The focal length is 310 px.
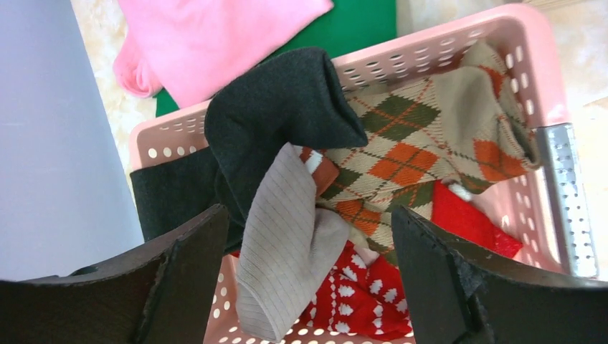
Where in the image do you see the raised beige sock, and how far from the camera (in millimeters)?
[283, 215], 204 millimeters

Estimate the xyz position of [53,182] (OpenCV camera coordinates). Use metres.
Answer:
(-0.296, 0.012, 0.354)

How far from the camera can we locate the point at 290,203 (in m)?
0.20

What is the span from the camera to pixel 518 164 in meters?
0.17

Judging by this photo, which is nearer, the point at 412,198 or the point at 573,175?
the point at 573,175

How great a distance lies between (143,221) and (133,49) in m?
0.19

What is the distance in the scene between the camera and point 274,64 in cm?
18.3

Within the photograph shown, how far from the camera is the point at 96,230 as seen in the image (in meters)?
0.38

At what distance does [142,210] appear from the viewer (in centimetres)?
25.6

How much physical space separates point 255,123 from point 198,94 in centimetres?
10.3

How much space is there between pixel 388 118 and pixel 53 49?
439 mm

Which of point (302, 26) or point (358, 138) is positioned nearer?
point (358, 138)

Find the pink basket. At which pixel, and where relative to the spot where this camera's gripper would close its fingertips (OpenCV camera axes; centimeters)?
(516,43), offset (11.0, -8.7, 1.3)

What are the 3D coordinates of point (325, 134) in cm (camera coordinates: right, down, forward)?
(1.1, -2.6, 21.5)

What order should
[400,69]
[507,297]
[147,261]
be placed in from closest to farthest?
[507,297] < [147,261] < [400,69]

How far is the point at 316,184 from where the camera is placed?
0.23 m

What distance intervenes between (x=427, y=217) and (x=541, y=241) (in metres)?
0.07

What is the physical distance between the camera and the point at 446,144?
0.21 metres

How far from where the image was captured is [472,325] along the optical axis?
7.4 cm
